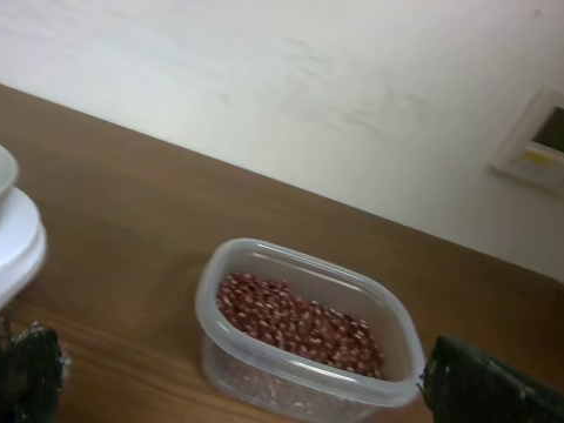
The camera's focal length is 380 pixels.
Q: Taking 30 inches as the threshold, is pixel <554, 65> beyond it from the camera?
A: No.
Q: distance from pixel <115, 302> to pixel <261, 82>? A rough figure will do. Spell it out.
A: Fifteen inches.
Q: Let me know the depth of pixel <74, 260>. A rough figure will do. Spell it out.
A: Thirteen inches.
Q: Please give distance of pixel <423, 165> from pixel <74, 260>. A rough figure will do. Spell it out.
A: Twenty inches.
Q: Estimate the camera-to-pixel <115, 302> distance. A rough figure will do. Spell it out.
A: Twelve inches.
